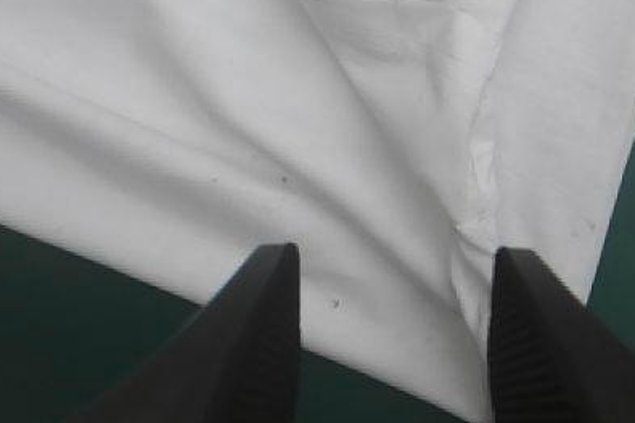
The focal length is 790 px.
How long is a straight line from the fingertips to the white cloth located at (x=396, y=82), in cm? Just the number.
17.1

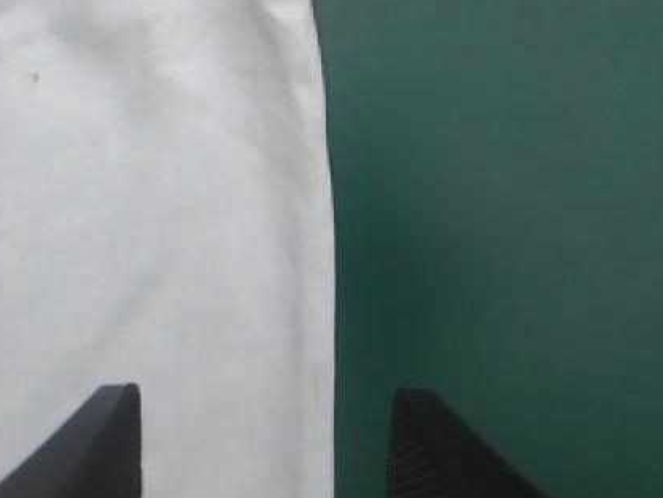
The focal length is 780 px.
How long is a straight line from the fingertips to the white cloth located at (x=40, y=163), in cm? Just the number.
14.3

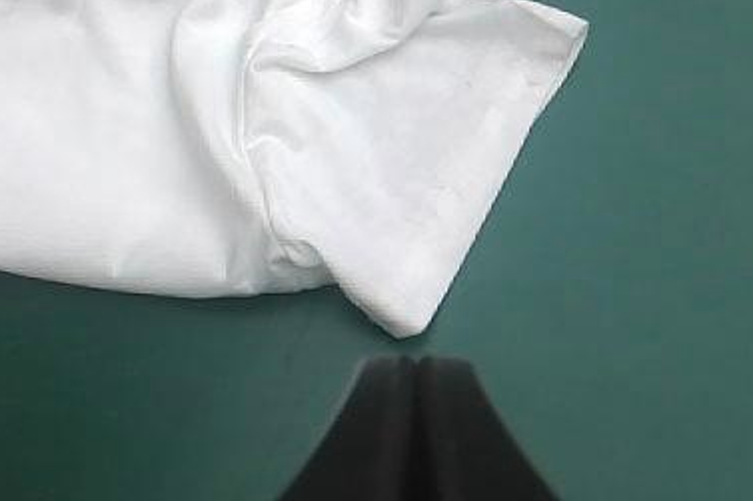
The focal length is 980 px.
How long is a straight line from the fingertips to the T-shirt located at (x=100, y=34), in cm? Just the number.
40.3

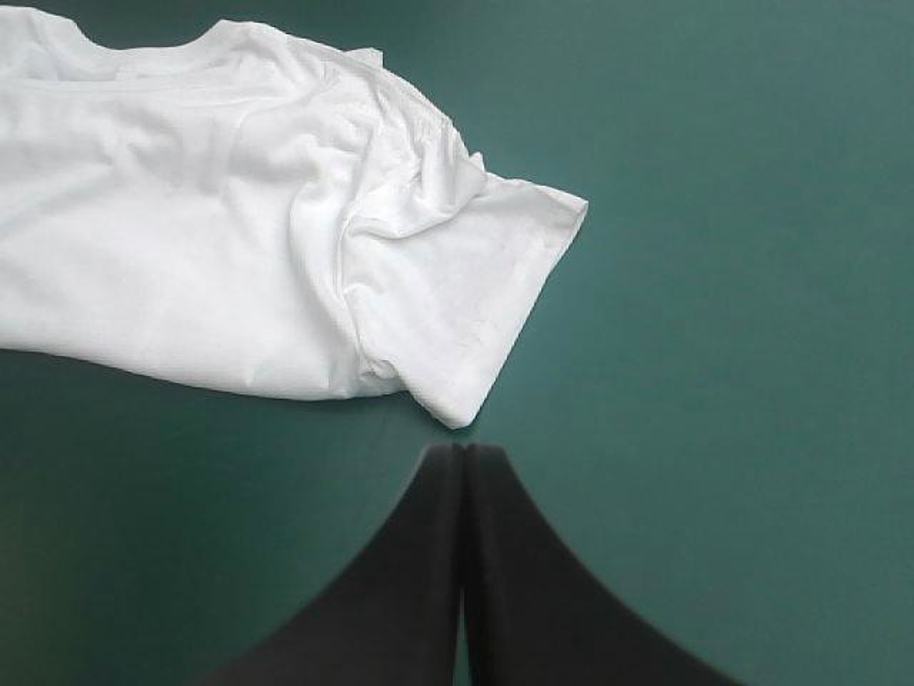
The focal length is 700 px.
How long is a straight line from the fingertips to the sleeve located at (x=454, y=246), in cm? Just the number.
35.8

